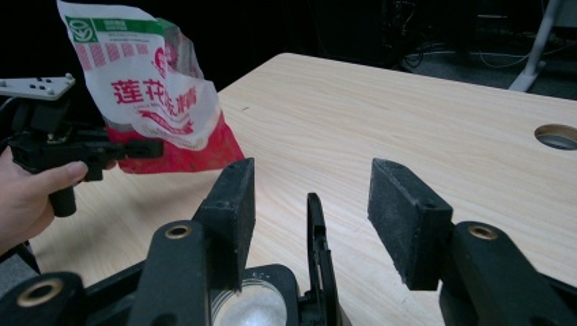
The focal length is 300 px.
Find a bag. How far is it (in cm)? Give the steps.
Pixel: (149, 95)
Endpoints: (96, 102), (196, 60)
Apparent size = √((196 − 96)² + (102 − 60)²) = 108 px
Real size ≈ 10.6 cm
Distance = focal length × real size / apparent size = 300 × 10.6 / 108 = 29.4 cm
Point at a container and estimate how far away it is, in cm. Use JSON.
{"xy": [248, 306], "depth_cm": 21.0}
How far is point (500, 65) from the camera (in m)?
1.49
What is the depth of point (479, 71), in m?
1.51
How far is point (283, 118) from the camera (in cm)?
50.0
